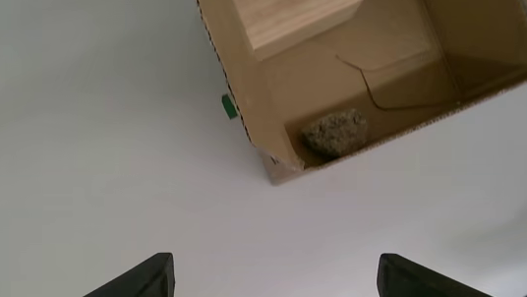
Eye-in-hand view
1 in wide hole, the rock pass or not No
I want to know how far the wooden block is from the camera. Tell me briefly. Estimated at 14.1 in.
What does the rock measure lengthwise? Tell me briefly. 2.4 in end to end.
